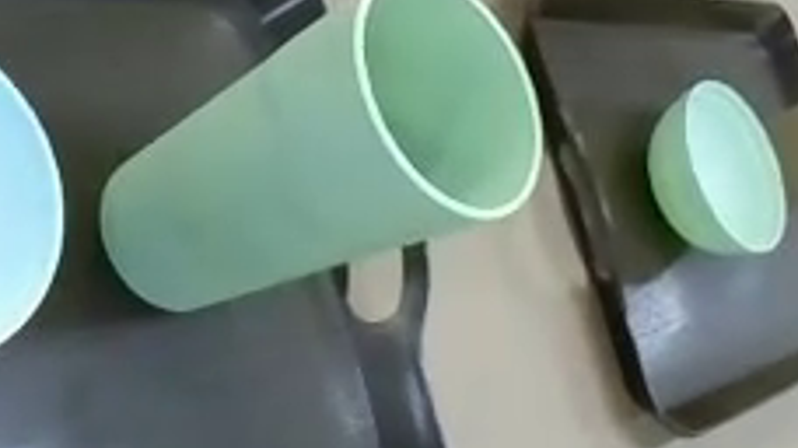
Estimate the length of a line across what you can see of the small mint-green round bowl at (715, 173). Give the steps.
Actual span ≈ 11.4 cm
Opposite edges: (693, 84), (735, 254)
Span in the image = √((735 − 693)² + (254 − 84)²) = 175 px
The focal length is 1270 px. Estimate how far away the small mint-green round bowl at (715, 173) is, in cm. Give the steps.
Distance = focal length × actual span / span in the image = 1270 × 11.4 / 175 = 82.7 cm
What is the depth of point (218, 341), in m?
0.556
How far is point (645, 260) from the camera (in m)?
0.791
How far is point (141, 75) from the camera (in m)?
0.579
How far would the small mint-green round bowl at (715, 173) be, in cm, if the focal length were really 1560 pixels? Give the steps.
Distance = focal length × actual span / span in the image = 1560 × 11.4 / 175 = 101.6 cm
